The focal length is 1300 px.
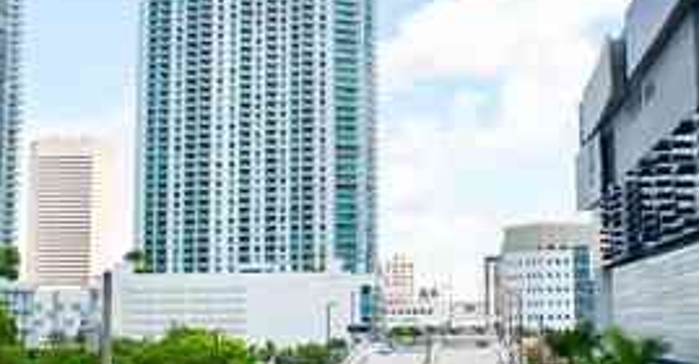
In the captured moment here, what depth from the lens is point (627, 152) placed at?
249 ft

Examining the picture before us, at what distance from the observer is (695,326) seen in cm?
5223

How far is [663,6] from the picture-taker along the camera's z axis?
56.7 m

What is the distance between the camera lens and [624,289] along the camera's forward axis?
7597 cm

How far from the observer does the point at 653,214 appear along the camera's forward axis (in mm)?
63810

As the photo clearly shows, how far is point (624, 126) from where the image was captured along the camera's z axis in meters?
77.9

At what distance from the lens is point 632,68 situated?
69.3 metres

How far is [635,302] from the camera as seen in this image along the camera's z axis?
235 feet

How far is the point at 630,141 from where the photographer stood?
2951 inches
